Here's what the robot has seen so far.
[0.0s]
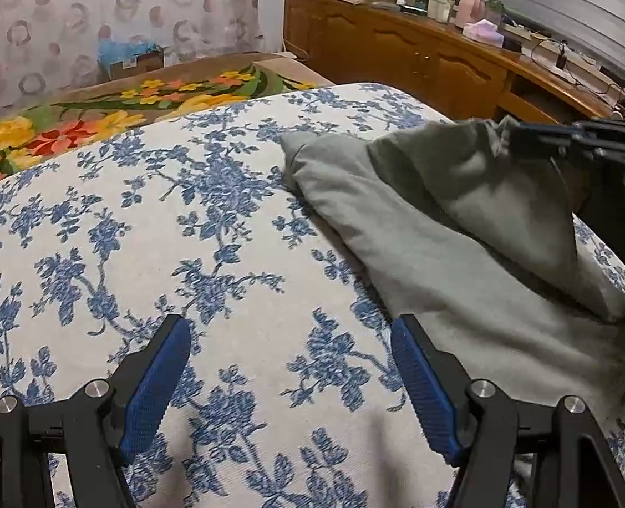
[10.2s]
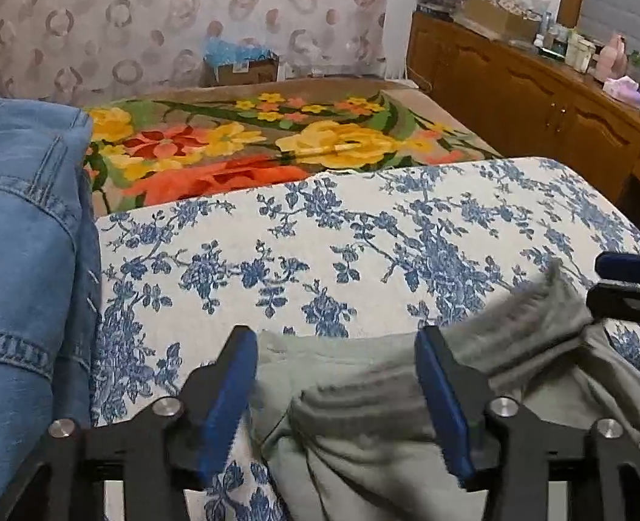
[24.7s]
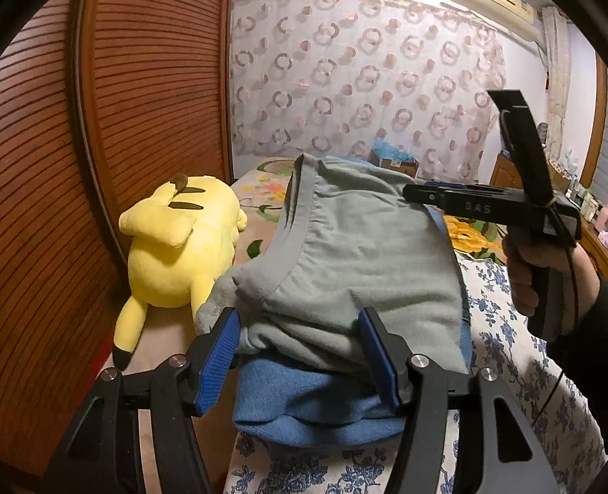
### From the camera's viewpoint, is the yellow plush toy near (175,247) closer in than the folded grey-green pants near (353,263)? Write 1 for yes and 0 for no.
0

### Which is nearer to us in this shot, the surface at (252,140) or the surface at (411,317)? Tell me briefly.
Closer: the surface at (411,317)

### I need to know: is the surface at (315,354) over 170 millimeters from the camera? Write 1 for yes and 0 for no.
0

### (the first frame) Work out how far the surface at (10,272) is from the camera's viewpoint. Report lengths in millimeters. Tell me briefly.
The surface at (10,272) sits about 167 millimeters away.

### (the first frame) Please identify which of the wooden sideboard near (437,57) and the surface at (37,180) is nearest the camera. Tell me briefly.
The surface at (37,180) is in front.

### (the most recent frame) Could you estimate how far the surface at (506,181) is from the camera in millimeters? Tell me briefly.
I'd estimate 1562 millimeters.

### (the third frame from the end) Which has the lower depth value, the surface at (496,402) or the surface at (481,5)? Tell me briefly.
The surface at (496,402) is closer.

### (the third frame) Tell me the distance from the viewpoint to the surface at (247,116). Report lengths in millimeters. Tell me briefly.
Roughly 1839 millimeters from the viewpoint.

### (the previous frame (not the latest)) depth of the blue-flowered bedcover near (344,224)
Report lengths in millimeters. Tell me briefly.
Somewhere near 286 millimeters.

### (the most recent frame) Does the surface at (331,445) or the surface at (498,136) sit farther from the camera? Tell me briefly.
The surface at (498,136) is further.

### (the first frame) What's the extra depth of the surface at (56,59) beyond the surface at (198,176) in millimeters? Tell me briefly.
Estimated 972 millimeters.

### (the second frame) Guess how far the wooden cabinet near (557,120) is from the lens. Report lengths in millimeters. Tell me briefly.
It's roughly 1225 millimeters from the lens.

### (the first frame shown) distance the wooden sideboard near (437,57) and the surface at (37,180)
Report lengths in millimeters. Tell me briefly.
About 1475 millimeters apart.

